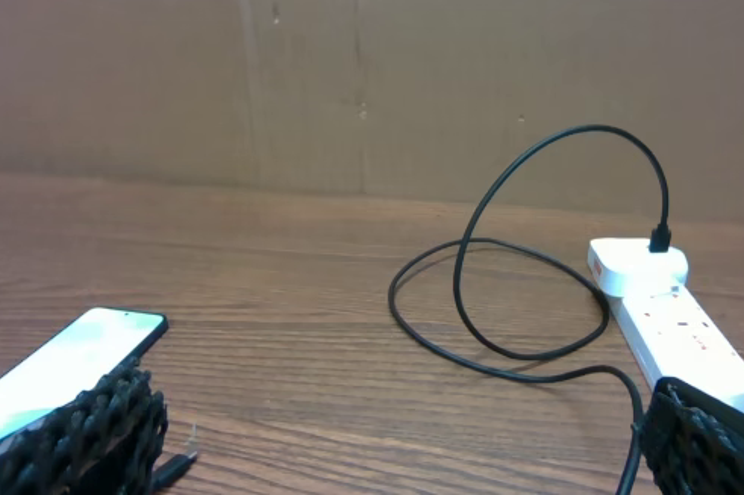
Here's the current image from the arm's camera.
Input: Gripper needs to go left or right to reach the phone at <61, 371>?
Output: left
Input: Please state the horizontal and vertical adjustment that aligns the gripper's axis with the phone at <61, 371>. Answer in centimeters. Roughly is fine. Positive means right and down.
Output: (-25, 17)
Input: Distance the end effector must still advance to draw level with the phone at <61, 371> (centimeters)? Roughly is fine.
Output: 20
